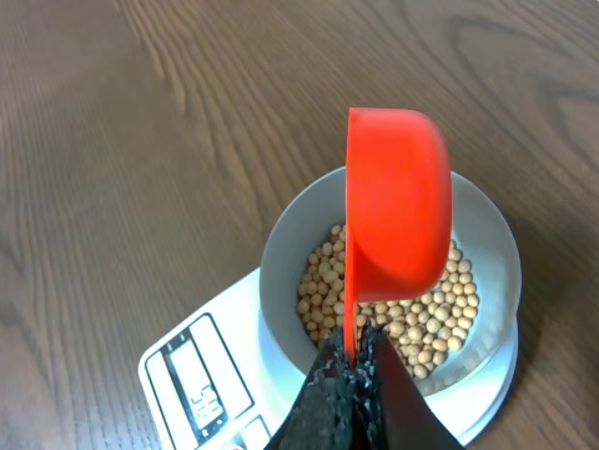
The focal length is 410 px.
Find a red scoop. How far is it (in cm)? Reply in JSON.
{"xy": [396, 155], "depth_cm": 10.0}
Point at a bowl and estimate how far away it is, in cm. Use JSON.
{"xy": [313, 213], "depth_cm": 22.4}
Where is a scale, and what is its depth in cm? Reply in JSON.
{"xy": [221, 381], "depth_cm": 24.3}
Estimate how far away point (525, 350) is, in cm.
23.8
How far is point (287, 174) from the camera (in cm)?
32.8
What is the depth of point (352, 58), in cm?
37.5
